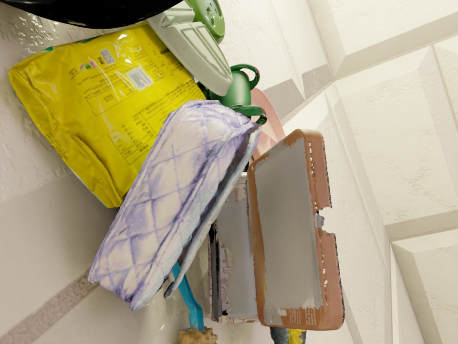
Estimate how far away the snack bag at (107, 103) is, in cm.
47.2
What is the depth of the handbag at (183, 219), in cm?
41.1
